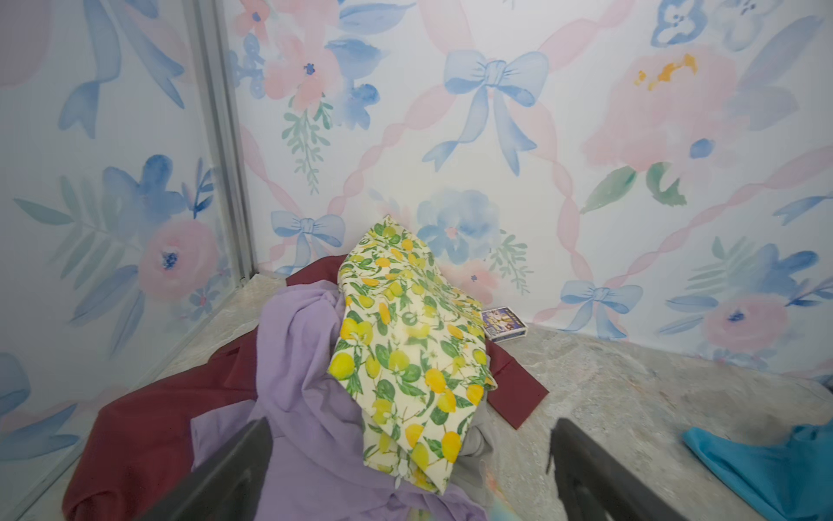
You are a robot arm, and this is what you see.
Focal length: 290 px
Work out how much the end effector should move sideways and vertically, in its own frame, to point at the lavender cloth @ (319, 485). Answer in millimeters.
Move 77mm left and 184mm down.
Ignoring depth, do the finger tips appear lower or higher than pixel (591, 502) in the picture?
The finger tips are higher in the picture.
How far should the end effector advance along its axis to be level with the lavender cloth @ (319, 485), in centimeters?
Estimated 8.6cm.
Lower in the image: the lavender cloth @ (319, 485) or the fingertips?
The lavender cloth @ (319, 485) is lower in the image.
